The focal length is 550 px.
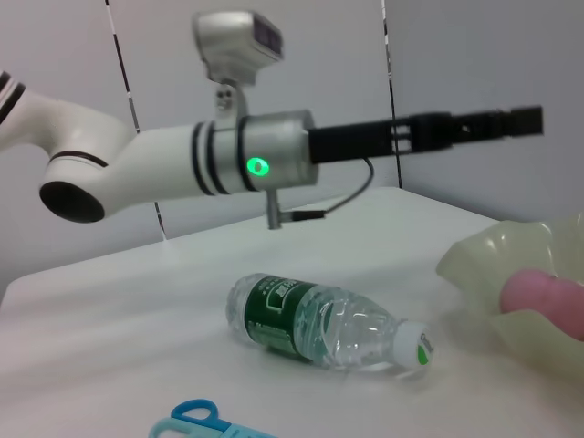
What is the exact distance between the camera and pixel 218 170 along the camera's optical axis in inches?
15.89

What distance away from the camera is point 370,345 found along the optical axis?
397mm

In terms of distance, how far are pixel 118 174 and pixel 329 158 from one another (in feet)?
0.535

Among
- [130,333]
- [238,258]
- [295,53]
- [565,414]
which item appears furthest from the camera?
[295,53]

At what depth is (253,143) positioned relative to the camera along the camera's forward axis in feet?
1.291

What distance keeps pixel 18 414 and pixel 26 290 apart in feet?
0.987

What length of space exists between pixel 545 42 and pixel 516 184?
0.560ft

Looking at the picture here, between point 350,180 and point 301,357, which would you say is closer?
point 301,357

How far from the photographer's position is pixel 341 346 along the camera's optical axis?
404mm

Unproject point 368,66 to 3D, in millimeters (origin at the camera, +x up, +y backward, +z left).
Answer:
(243, -872, -110)

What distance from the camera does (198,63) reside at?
79.2 cm

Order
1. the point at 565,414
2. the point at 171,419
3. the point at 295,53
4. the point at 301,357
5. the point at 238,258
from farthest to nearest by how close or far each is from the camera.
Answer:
the point at 295,53 → the point at 238,258 → the point at 301,357 → the point at 171,419 → the point at 565,414

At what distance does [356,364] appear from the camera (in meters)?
0.408

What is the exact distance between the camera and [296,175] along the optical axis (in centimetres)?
39.7

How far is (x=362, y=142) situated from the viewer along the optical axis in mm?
388

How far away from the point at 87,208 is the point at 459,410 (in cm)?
31.0

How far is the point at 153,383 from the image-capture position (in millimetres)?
449

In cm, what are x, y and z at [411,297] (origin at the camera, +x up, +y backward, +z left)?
(-7.4, -52.8, -10.8)

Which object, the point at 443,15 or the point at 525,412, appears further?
the point at 443,15

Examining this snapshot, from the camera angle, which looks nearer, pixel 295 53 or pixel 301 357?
pixel 301 357

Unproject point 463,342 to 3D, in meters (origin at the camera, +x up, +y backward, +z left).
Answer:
(-0.097, -0.440, -0.131)

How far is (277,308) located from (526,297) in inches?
7.30

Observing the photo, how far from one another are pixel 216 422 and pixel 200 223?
0.505 m
